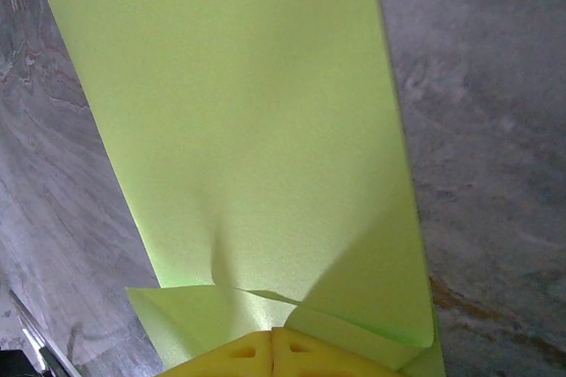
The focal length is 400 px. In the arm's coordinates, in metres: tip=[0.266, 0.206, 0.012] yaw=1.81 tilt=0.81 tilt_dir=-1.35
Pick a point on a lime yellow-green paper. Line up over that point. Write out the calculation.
Lime yellow-green paper: pixel (235, 75)
Spot straight below the gripper: (281, 344)
Error right in the picture: about -0.010 m
Error up in the picture: about 0.061 m
Picture right, in the arm's axes = (cos(yaw), sin(yaw)) = (cos(1.81), sin(1.81)) = (-0.237, 0.972)
Picture up, in the arm's axes = (-sin(yaw), cos(yaw)) = (-0.972, -0.237)
Move = error right * picture right + error up * picture up = -0.010 * (-0.237, 0.972) + 0.061 * (-0.972, -0.237) = (-0.057, -0.024) m
New position = tip + move = (0.266, 0.206) + (-0.057, -0.024) = (0.209, 0.182) m
Length of the move = sqrt((-0.057)^2 + (-0.024)^2) = 0.062 m
Lined up to begin with (within 0.02 m)? 0.062 >= 0.02, so no
